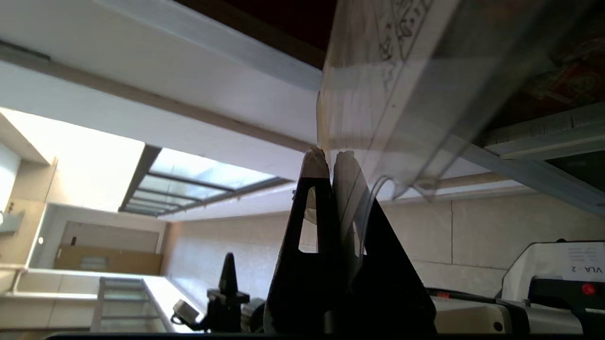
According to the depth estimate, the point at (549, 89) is 33 cm from the camera.
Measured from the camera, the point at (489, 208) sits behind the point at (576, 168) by 92 cm.
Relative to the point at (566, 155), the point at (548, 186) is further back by 12 cm.
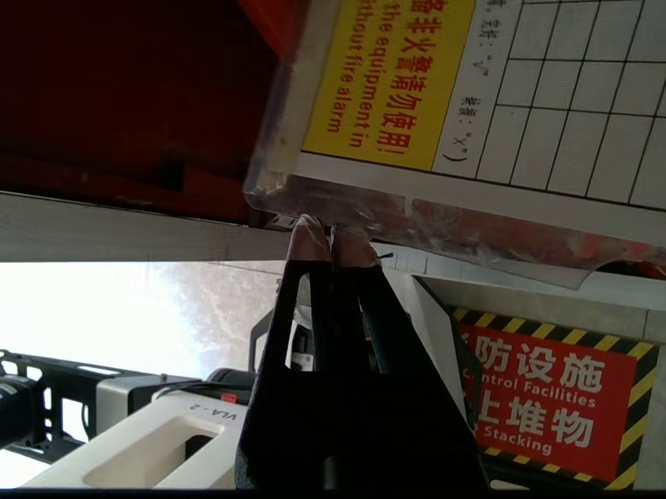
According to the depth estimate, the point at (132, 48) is 20 cm from the camera.
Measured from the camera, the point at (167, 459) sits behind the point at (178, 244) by 28 cm.
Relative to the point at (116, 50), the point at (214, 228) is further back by 6 cm.
